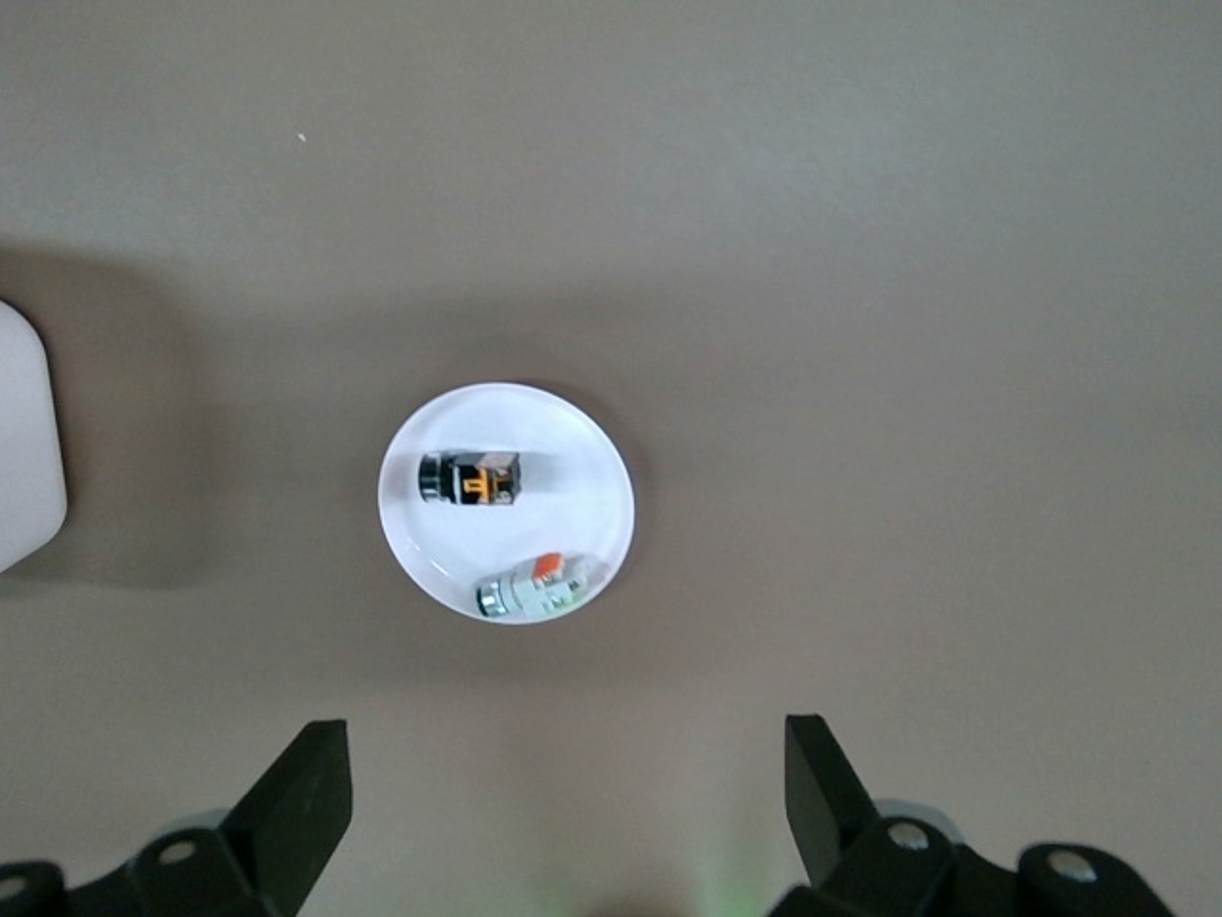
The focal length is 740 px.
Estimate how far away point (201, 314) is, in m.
0.519
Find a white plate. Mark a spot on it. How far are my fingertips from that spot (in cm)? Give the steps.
Where the fingertips would meet: pixel (566, 730), depth ≈ 16.4 cm
White plate: pixel (569, 507), depth ≈ 54.1 cm
Ahead = object depth − fingertip depth = 54.1 − 16.4 = 37.7 cm
Right of the fingertips ≈ -2.2 cm
Down from the fingertips ≈ -2.6 cm
Distance = √(ahead² + right² + down²) = √(37.7² + (-2.2)² + (-2.6)²) = 37.9 cm
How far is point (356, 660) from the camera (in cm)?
59.8
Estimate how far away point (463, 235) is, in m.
0.492
